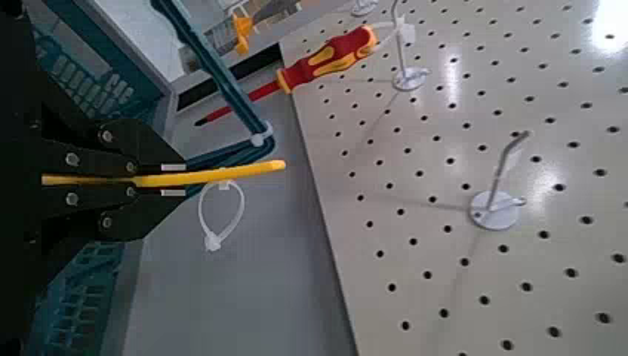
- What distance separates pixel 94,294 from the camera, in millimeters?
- The distance from the camera to pixel 94,294 is 222 mm.
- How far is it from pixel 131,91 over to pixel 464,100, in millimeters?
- The 3D distance between pixel 131,91 and pixel 464,100 comes to 343 mm.
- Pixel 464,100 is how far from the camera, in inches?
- Pixel 464,100 appears at a camera distance of 12.3 in.
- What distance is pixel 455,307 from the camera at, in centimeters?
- Seen from the camera, pixel 455,307 lies at a depth of 22.7 cm.
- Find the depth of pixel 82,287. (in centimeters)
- Pixel 82,287 sits 23.2 cm from the camera.
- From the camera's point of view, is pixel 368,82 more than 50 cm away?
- No.
